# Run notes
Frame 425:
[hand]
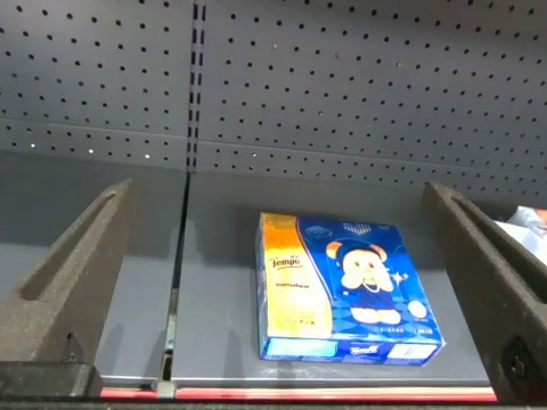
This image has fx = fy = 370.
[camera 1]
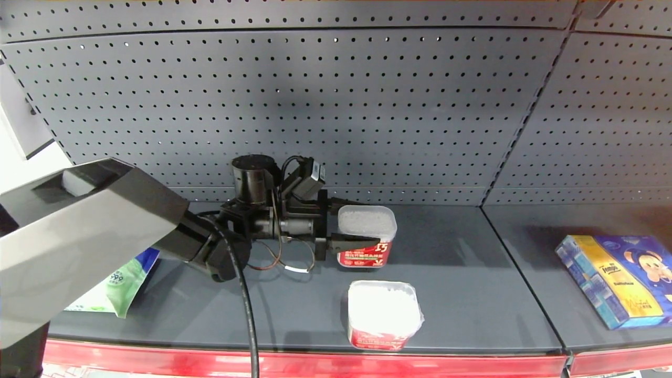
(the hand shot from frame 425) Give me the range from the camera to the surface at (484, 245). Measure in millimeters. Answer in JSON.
{"answer_mm": 97}

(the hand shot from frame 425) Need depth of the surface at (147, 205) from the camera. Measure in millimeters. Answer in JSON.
{"answer_mm": 445}

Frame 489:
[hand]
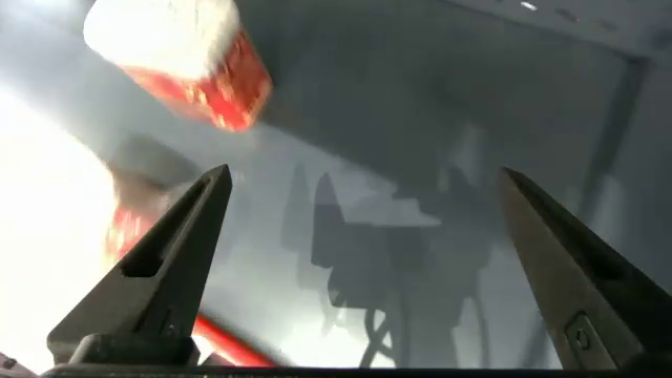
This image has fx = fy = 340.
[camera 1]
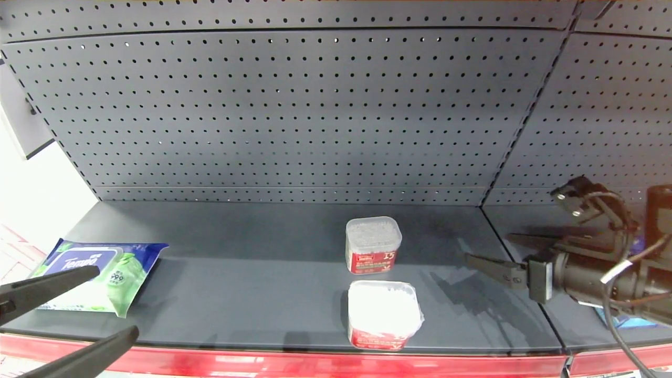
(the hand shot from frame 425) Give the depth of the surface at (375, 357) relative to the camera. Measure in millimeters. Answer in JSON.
{"answer_mm": 344}

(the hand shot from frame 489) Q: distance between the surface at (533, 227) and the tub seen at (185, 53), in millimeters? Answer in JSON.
{"answer_mm": 193}

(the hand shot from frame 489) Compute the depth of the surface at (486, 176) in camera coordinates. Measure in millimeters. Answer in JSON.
{"answer_mm": 224}

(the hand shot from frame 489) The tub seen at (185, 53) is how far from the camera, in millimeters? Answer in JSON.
{"answer_mm": 195}

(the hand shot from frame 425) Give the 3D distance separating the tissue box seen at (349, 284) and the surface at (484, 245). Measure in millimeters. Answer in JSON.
{"answer_mm": 268}

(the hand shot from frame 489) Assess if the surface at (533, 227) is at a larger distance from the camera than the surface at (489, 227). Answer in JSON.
{"answer": false}

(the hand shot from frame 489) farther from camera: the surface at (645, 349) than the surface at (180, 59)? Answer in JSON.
{"answer": false}

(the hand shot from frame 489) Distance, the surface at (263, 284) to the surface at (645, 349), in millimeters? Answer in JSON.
{"answer_mm": 195}

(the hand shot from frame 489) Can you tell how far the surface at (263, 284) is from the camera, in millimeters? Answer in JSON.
{"answer_mm": 225}

